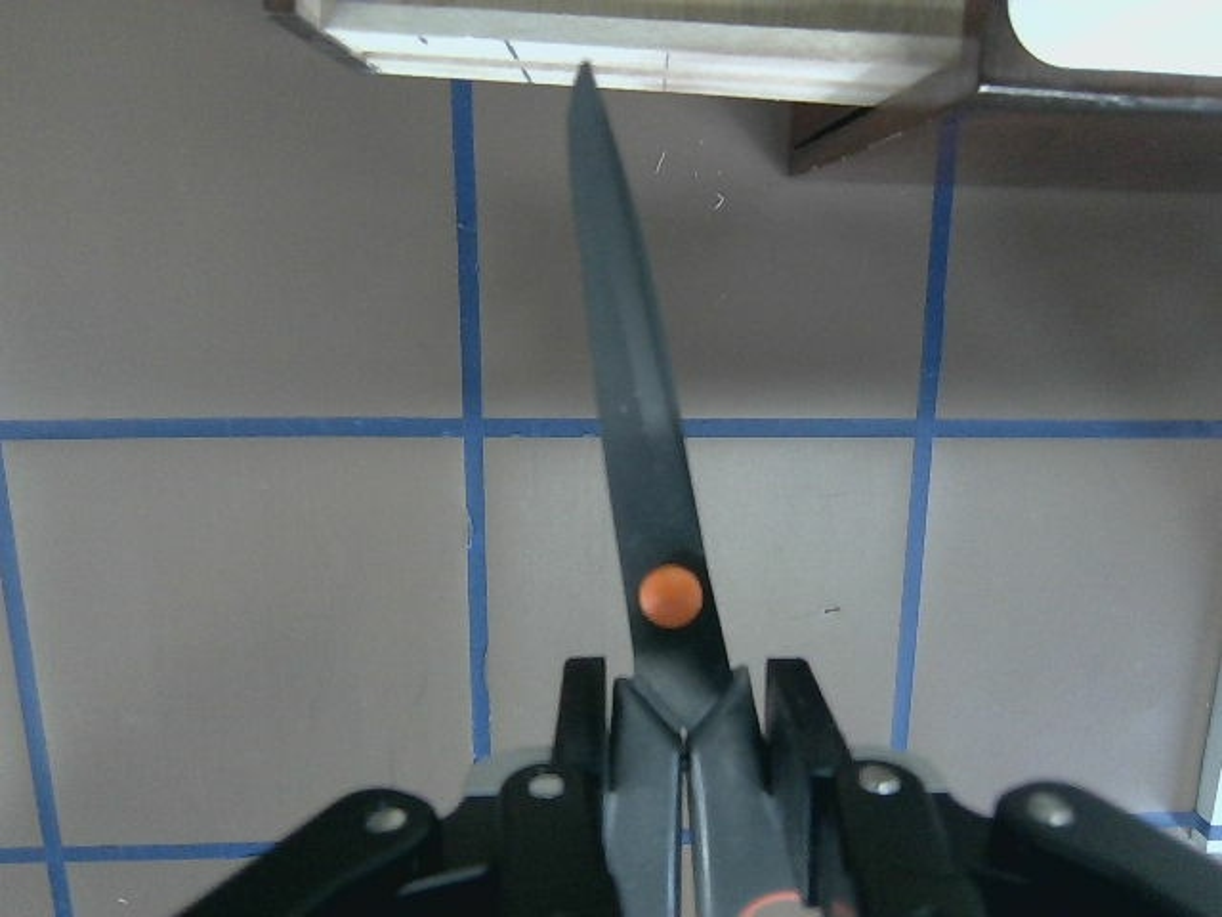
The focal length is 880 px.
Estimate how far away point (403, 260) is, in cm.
43.8
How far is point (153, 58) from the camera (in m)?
0.415
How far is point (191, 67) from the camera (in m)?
0.417
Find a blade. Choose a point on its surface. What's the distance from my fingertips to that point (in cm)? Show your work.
Where the fingertips would meet: at (684, 778), depth ~ 16.0 cm
Blade: at (680, 663), depth ~ 13.9 cm
Forward = object depth - fingertip depth = 13.9 - 16.0 = -2.1 cm
Right of the fingertips ~ -0.2 cm
Down from the fingertips ~ -2.6 cm
Straight-line distance = sqrt(forward**2 + right**2 + down**2) = sqrt((-2.1)**2 + (-0.2)**2 + (-2.6)**2) = 3.3 cm
